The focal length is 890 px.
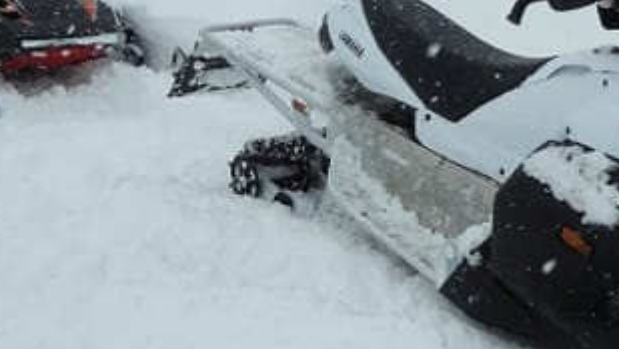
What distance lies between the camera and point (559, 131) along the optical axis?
2.91m

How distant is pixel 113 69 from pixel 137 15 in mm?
994

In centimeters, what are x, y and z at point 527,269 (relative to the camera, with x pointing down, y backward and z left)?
(30, -275, -68)

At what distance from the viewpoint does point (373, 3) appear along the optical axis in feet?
12.5

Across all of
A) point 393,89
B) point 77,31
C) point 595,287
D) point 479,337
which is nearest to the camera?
point 595,287

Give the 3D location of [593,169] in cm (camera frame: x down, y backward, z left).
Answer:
(-1, -266, -88)

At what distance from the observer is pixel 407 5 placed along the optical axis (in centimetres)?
379

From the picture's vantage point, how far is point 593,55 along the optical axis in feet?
9.46

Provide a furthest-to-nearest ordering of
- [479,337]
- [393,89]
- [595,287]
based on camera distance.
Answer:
[393,89], [479,337], [595,287]

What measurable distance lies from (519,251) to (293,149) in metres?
1.77

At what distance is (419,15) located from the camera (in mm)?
3714

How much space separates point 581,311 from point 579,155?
1.59ft

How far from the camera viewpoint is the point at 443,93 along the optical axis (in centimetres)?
337

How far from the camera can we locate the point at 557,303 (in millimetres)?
2676

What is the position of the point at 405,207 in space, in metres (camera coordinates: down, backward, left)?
(0.13, -3.55, -0.39)

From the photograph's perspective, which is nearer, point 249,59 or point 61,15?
point 249,59

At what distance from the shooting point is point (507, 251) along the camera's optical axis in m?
2.81

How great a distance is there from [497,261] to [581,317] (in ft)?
1.11

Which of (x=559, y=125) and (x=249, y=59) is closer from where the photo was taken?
(x=559, y=125)

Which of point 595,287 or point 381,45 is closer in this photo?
point 595,287

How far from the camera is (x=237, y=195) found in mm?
4257

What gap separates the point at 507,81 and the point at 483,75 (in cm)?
13

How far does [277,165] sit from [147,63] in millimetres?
2653
